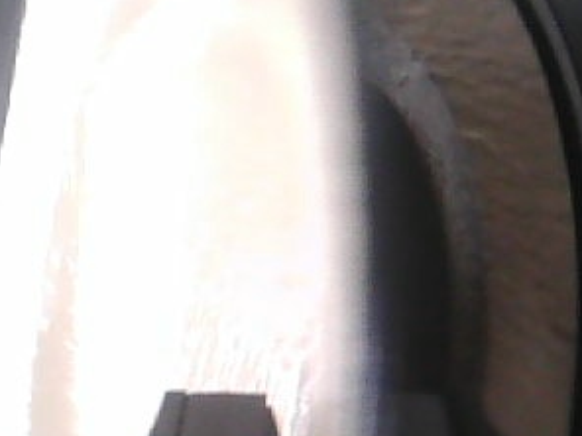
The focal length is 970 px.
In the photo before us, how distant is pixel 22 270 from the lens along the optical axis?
0.262m

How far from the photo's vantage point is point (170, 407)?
0.343 ft

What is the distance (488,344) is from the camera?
0.160 m

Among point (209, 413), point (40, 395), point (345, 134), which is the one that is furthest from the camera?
point (40, 395)

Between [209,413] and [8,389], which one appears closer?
[209,413]

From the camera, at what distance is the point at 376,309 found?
17.2 centimetres

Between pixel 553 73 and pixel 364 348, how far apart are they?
0.198ft

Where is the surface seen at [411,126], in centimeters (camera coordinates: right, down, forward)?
(2.3, -1.8, 18.6)

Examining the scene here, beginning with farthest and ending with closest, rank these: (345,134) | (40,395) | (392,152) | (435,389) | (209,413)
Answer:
(40,395), (392,152), (435,389), (345,134), (209,413)

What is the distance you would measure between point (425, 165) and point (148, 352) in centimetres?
8.3

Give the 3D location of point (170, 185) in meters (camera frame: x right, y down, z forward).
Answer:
(-0.027, -0.007, 0.218)

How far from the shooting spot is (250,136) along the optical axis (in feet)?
0.621

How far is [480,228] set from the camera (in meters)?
0.167

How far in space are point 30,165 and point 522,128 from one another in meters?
0.149

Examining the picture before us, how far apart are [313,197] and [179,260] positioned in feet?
0.166

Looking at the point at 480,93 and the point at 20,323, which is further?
the point at 20,323

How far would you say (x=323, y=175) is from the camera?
174 millimetres

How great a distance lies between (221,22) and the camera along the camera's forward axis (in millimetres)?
183

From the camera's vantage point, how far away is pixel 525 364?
0.503 ft

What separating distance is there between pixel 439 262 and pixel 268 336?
4.1cm

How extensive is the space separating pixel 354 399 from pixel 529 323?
6.3cm

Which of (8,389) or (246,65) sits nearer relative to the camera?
(246,65)

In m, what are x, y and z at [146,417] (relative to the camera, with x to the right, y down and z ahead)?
(-0.032, 0.045, 0.221)
